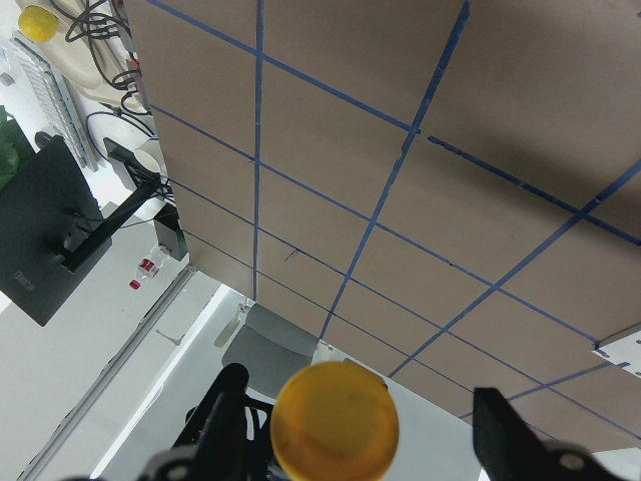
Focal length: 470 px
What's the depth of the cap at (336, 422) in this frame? about 175 millimetres
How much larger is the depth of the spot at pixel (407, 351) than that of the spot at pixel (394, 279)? about 245 millimetres
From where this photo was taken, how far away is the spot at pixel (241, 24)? about 625 millimetres
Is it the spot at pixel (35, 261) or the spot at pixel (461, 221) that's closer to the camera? the spot at pixel (461, 221)
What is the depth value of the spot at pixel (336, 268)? about 1036 millimetres
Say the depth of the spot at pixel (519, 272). about 743 millimetres
